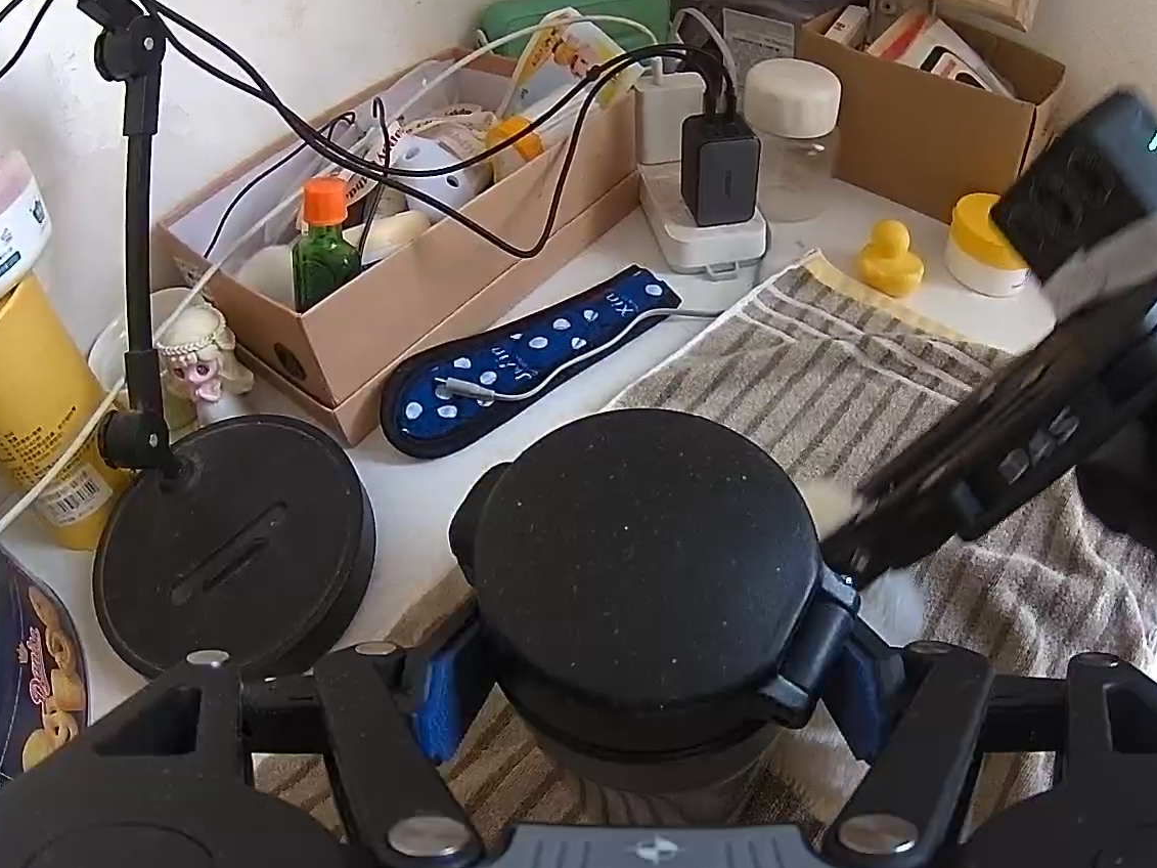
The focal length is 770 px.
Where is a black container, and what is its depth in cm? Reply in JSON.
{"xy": [647, 564], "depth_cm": 11.4}
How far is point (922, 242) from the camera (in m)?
0.521
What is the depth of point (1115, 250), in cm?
20.3
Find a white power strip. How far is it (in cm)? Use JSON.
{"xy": [708, 236], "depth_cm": 47.8}
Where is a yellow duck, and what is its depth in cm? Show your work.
Pixel: (889, 262)
Edge pixels: (864, 243), (923, 275)
Apparent size = √((923 - 864)² + (275 - 243)²) = 67 px
Physical size ≈ 4.4 cm
Distance from the camera = focal length × physical size / apparent size = 770 × 4.4 / 67 = 50.6 cm
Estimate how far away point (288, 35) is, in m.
0.419
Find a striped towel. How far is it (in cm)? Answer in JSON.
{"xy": [866, 380], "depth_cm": 42.9}
